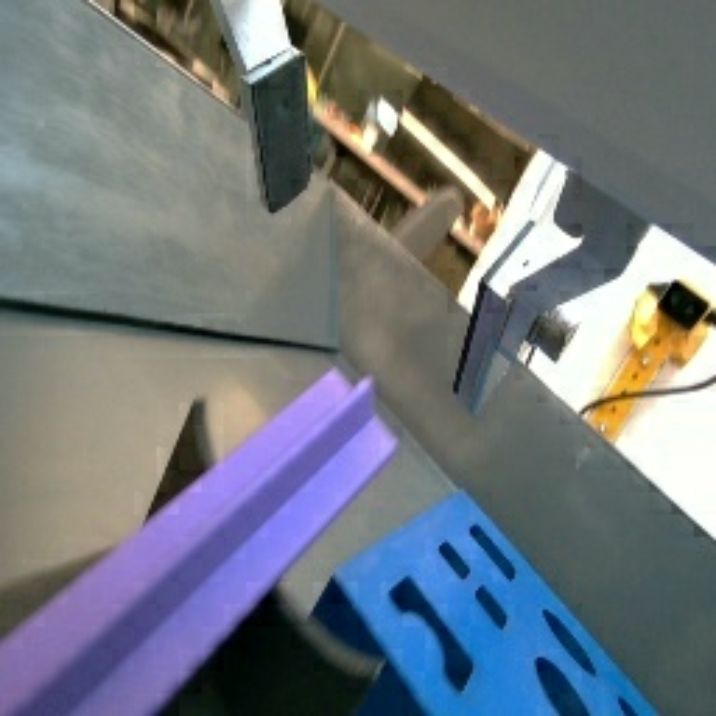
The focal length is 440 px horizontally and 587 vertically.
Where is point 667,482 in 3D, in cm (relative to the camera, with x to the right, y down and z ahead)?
(37.6, 11.1, 51.3)

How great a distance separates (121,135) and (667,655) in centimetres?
65.7

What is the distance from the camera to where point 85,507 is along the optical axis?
0.224 metres

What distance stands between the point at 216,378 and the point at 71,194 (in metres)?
0.155

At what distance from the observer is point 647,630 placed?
46.4 cm

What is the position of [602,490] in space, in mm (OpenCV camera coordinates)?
(293, 115, 501)

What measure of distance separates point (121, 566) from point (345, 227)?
0.575 m

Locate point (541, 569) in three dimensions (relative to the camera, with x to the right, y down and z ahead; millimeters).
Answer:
(226, 187, 512)

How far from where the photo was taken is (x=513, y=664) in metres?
0.262

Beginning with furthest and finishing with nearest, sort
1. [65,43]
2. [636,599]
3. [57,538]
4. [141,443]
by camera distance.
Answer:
[636,599] > [65,43] > [141,443] > [57,538]

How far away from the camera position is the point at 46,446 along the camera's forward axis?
23.5 cm

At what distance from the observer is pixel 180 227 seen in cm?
41.6

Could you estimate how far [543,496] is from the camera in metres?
0.523

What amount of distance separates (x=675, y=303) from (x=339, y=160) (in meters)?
2.490

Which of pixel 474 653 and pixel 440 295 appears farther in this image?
pixel 440 295

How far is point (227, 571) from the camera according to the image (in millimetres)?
153

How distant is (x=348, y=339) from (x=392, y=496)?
25.0 centimetres

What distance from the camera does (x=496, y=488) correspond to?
0.544 m

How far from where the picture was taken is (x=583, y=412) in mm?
563

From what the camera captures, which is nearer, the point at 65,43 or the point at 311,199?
the point at 65,43

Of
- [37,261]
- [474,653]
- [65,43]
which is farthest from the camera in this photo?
[65,43]

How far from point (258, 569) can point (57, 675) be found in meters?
0.061
